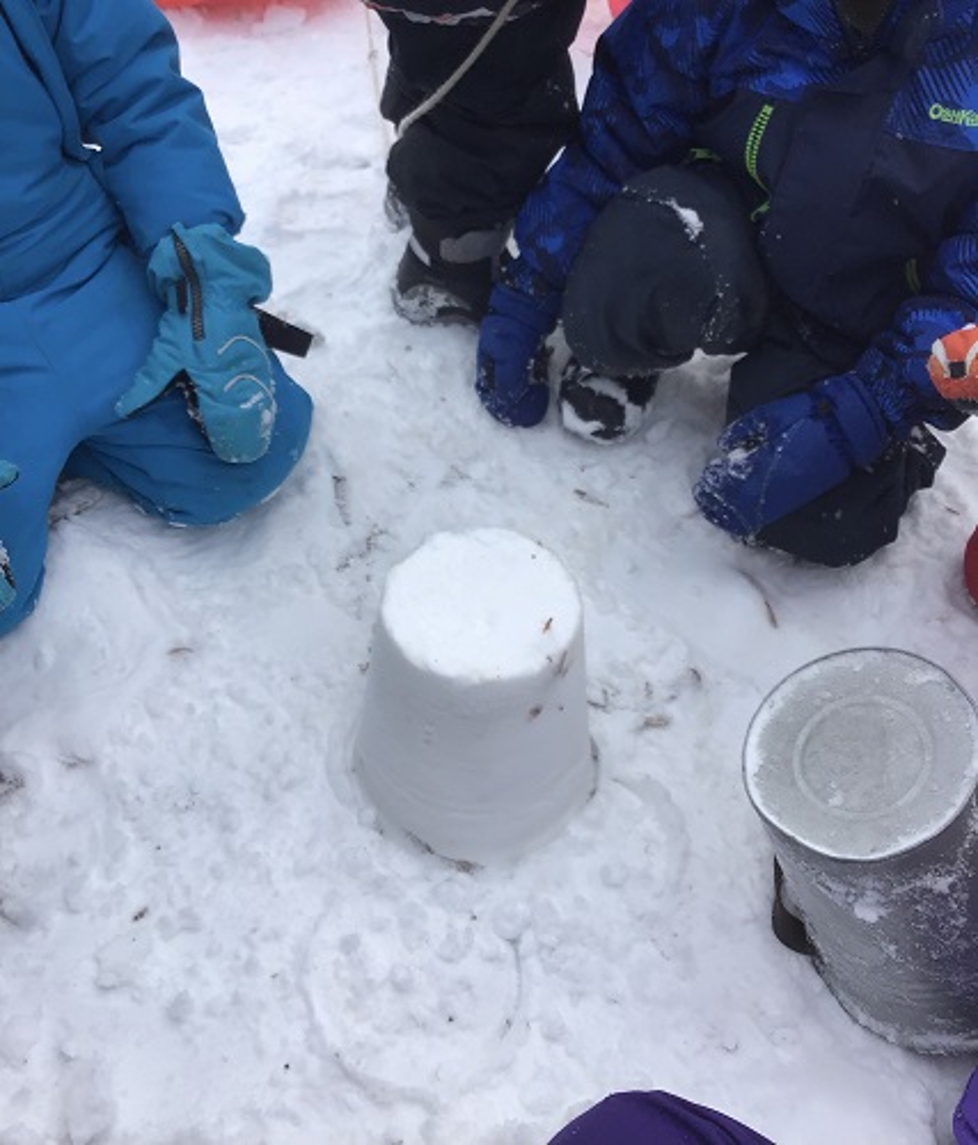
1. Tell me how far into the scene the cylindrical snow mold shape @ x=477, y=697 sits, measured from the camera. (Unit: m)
1.509
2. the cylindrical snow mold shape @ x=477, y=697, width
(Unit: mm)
184
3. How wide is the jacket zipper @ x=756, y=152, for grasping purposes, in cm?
1.3
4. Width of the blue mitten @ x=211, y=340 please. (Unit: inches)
4.1
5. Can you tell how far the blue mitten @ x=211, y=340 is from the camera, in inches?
68.3
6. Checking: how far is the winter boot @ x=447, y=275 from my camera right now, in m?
1.990
